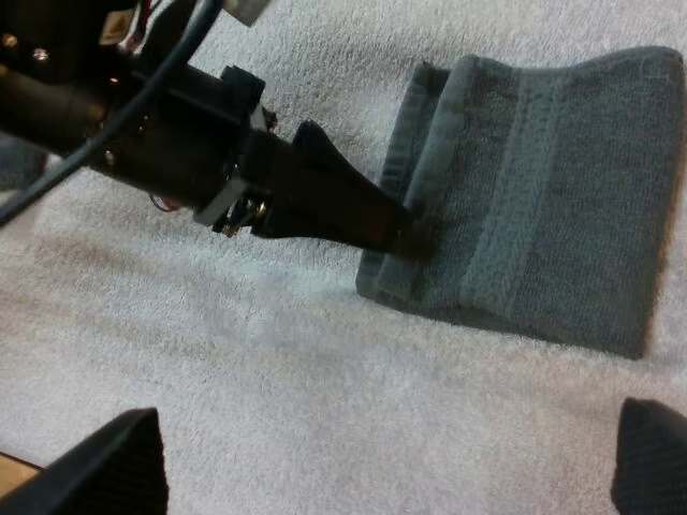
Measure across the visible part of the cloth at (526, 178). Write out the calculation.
Physical size ≈ 14.2 cm
Endpoints: (497, 328), (548, 70)
Apparent size = sqrt((548 - 497)^2 + (328 - 70)^2) = 263 px
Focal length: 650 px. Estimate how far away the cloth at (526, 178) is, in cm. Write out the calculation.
Distance = focal length * physical size / apparent size = 650 * 14.2 / 263 = 35.1 cm
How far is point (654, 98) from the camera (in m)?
0.327
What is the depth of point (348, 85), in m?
0.412
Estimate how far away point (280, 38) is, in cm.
44.6
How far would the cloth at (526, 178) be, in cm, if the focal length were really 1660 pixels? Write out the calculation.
Distance = focal length * physical size / apparent size = 1660 * 14.2 / 263 = 89.6 cm
